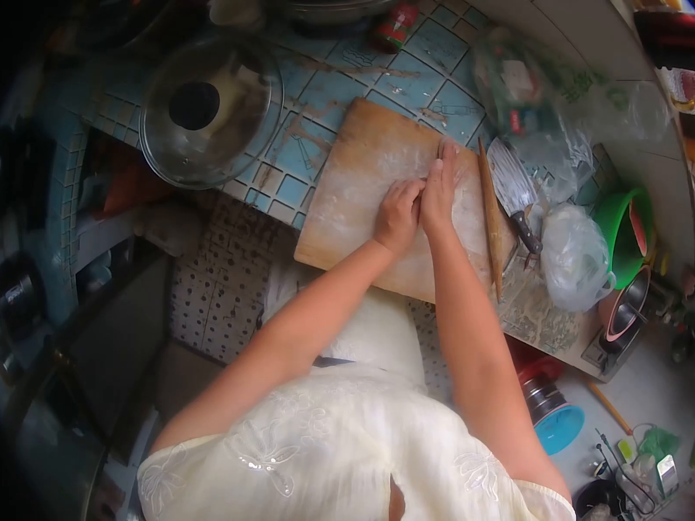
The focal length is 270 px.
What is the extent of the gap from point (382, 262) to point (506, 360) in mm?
223

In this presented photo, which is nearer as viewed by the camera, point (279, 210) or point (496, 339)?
point (496, 339)

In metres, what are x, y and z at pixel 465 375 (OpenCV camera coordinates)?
(0.142, 0.141, 0.283)

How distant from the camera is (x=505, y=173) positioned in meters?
0.419

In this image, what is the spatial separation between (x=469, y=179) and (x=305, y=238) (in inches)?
12.11

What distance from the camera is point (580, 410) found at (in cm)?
91.0

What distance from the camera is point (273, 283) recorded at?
0.680m

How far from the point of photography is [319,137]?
41.5 centimetres

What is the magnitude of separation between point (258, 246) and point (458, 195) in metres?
1.054

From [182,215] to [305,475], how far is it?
116.8 cm

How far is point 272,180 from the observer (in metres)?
0.440

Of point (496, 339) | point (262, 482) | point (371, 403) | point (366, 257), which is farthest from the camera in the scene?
point (366, 257)

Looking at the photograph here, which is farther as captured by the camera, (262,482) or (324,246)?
(324,246)

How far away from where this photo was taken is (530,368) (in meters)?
1.133

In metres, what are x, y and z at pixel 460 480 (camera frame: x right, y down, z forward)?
(0.087, 0.184, 0.151)

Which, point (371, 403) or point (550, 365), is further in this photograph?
point (550, 365)

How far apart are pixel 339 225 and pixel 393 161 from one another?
14.0cm

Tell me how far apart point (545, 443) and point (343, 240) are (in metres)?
1.628

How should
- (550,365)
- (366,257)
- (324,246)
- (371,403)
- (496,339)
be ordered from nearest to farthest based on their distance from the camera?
(371,403), (496,339), (366,257), (324,246), (550,365)

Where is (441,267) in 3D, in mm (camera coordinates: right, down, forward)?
(131, 9, 359)

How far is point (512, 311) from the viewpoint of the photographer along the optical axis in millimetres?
569

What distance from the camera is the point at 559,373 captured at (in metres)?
1.083

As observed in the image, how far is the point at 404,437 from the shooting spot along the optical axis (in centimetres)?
18.6
